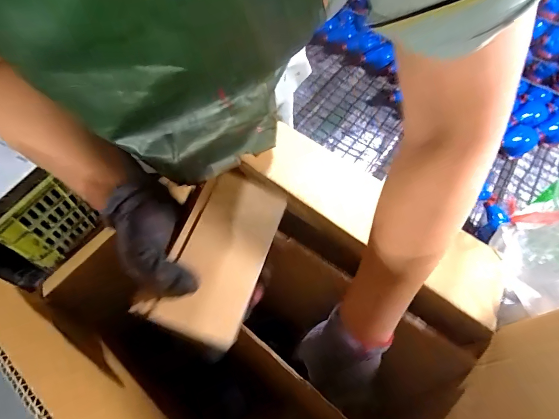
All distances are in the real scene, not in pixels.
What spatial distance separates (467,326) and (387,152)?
77.7 centimetres

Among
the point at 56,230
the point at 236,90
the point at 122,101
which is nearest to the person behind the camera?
the point at 122,101

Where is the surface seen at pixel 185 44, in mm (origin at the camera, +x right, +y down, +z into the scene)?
(-64, -113, 221)

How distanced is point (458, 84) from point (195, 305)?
0.271 metres

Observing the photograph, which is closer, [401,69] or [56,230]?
[401,69]

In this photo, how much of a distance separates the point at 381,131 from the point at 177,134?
934 millimetres

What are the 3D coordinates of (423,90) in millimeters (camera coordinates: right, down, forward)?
(111, -92, 249)

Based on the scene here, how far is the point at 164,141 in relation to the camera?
288mm

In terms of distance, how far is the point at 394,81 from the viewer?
1.199m

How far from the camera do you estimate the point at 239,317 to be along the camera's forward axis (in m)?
0.287

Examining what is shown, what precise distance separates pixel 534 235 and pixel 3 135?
576 mm

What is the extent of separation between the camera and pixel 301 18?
0.764ft

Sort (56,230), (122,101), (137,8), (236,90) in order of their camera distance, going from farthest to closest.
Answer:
(56,230) > (236,90) > (122,101) > (137,8)

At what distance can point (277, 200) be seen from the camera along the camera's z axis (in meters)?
0.334

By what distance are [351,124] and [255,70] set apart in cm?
89.0

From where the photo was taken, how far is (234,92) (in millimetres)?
275

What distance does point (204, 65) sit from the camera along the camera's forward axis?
0.793 ft

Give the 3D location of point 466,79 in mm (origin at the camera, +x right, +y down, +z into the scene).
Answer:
(132, -92, 229)

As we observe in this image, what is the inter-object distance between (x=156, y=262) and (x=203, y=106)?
0.137 metres

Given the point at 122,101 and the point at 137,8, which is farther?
the point at 122,101

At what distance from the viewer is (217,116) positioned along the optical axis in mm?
287

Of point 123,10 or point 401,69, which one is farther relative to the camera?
point 401,69

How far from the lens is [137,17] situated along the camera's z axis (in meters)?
0.193
